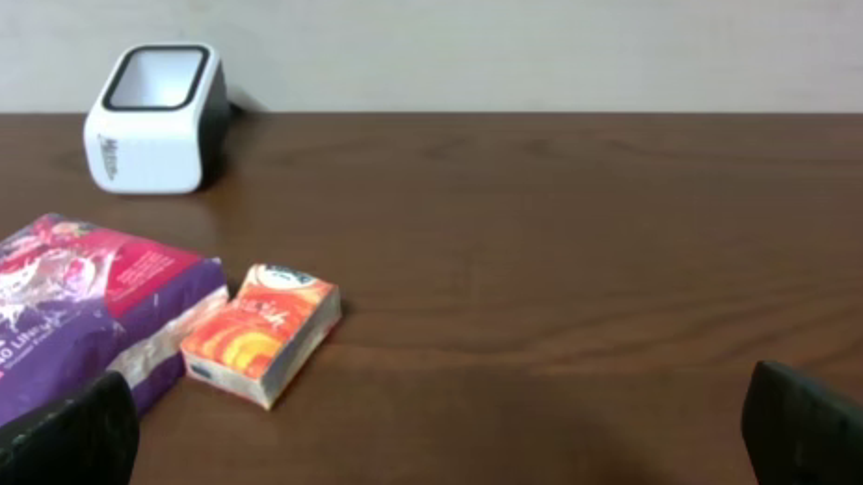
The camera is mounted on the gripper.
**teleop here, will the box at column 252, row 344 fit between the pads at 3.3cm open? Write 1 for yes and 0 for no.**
0

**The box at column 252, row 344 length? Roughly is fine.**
7cm

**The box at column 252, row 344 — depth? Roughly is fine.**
29cm

